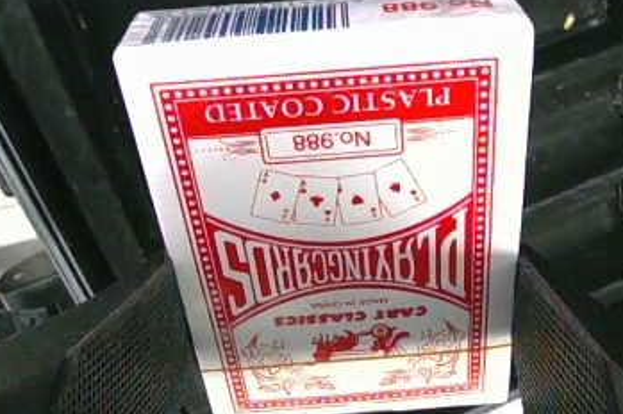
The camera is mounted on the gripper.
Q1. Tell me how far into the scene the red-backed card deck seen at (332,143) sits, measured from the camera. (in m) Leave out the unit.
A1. 0.116

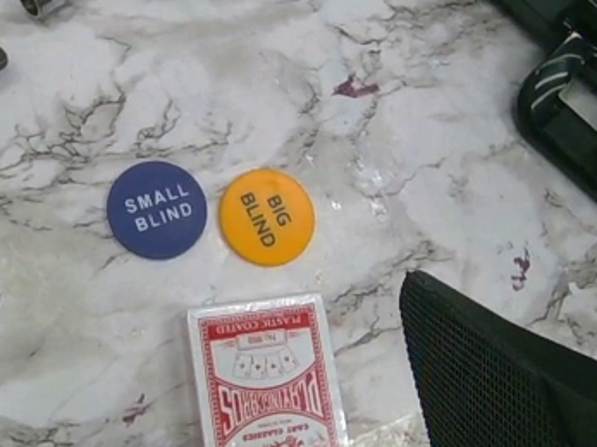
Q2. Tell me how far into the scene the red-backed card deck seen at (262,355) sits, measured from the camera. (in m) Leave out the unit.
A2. 0.300

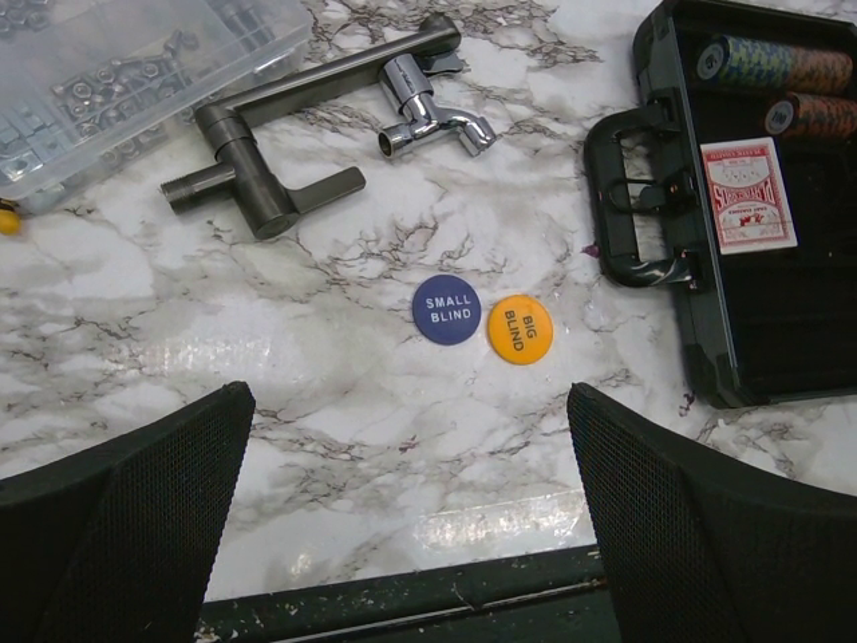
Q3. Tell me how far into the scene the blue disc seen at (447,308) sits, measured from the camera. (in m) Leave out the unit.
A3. 0.353

